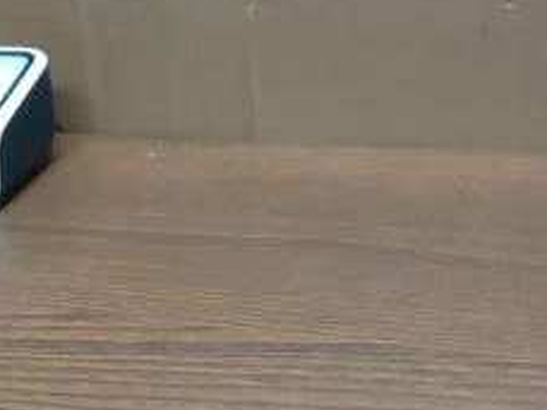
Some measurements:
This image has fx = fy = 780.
The estimated depth of point (320, 61) from the camera is 0.615m.
The distance between the camera and point (219, 291) comes out to 0.457m.
Point (70, 44) lies at roughly 0.652m from the camera.
